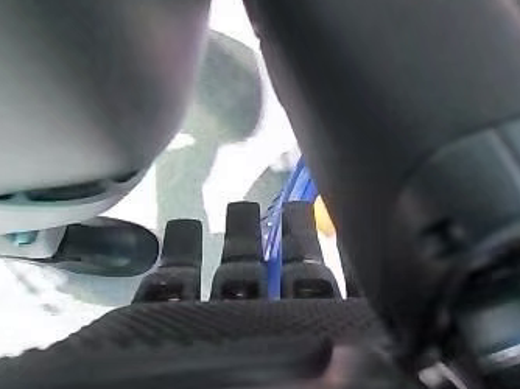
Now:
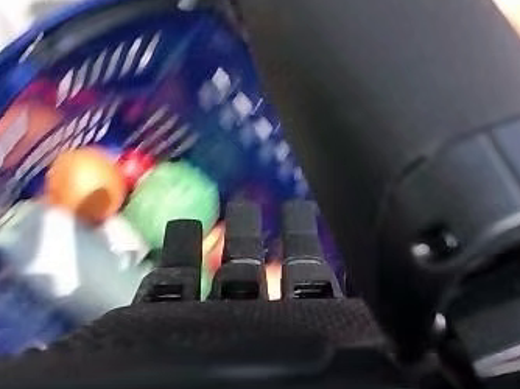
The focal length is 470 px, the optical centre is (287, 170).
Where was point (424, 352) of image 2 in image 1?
on the gripper
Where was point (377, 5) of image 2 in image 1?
moved
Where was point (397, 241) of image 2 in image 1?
on the gripper
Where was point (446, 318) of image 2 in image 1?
on the gripper
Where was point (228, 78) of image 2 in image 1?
hidden
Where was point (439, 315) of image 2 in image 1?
on the gripper
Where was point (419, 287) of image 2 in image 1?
on the gripper
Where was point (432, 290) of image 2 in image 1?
on the gripper
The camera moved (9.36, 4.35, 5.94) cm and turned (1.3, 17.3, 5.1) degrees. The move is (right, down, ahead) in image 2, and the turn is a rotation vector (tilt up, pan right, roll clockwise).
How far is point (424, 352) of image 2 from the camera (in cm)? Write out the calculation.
Same point in image 1: it moves with the camera, so can't triangulate
Depth ≈ 6.0 cm
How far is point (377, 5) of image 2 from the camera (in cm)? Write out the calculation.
Same point in image 1: it moved, so can't triangulate
Depth ≈ 6.1 cm
